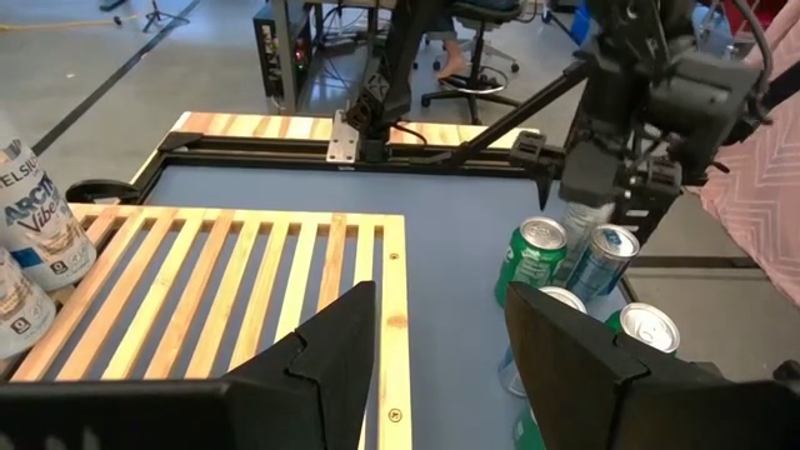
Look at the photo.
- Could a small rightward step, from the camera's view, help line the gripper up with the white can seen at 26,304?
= no
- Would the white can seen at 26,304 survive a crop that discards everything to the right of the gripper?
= yes
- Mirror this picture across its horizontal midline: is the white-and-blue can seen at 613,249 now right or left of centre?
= right
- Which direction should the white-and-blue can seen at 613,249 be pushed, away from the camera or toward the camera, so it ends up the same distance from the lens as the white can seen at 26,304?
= toward the camera
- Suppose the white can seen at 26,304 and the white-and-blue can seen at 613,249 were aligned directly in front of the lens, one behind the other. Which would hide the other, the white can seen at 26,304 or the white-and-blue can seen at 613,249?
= the white can
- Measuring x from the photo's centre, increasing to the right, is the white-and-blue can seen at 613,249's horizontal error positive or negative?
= positive
